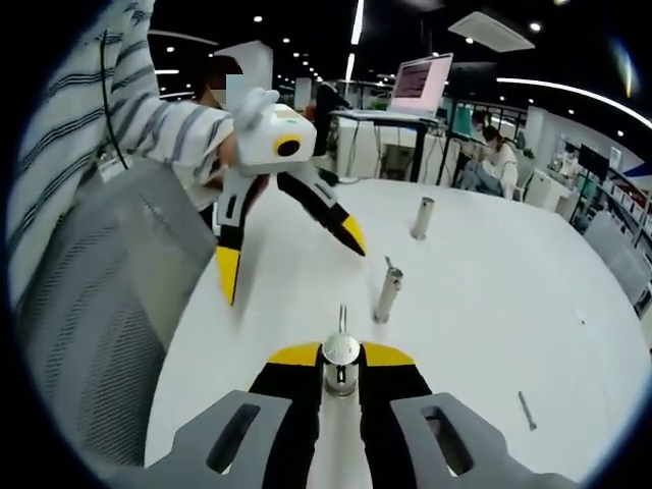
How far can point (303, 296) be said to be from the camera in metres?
0.222

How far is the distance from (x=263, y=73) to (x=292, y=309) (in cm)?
497.7

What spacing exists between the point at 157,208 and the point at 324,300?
0.791 ft

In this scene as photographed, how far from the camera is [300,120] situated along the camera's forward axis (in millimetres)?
170

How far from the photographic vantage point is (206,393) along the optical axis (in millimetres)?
126

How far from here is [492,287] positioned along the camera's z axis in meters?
0.238

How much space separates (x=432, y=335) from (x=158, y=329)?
0.294 meters

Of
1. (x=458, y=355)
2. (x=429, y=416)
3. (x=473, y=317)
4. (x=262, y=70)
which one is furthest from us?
(x=262, y=70)

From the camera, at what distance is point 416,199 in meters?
0.446

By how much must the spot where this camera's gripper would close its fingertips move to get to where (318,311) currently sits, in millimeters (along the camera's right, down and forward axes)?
(-22, 0, 84)

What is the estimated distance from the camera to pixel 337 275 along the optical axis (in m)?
0.251

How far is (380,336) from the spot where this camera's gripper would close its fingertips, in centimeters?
7.5

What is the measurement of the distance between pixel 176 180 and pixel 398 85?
2.750 feet

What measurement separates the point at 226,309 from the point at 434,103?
68.5 cm

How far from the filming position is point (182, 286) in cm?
21.7

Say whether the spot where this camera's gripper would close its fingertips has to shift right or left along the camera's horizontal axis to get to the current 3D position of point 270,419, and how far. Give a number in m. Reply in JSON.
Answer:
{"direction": "left", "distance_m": 0.023}

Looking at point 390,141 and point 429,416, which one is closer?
point 429,416

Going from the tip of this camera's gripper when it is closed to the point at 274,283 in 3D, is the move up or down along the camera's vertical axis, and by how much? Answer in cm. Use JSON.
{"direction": "up", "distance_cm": 2.3}

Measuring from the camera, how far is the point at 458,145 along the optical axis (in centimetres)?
166.0

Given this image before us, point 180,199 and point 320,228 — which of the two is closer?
point 180,199

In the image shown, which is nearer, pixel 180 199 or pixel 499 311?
pixel 499 311

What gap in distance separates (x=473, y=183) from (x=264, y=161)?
6.576ft

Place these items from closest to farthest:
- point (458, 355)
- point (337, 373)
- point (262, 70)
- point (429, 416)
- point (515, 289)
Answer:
1. point (429, 416)
2. point (337, 373)
3. point (458, 355)
4. point (515, 289)
5. point (262, 70)

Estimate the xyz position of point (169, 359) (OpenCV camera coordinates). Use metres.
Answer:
(-0.161, 0.106, 0.141)

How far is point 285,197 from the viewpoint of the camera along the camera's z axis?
1.374 feet

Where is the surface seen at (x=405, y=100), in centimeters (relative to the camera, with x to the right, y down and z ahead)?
(24.8, -53.4, 61.2)

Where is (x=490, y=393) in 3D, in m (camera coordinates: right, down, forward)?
(0.143, 0.134, 0.128)
